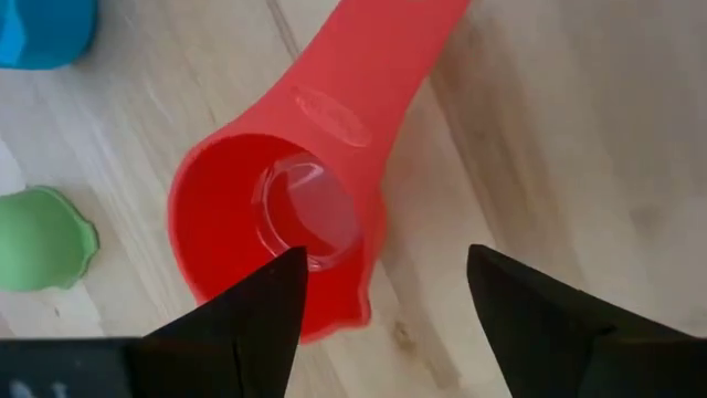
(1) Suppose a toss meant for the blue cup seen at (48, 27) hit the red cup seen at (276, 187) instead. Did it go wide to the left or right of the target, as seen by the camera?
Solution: right
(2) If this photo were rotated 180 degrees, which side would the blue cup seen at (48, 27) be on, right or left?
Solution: right
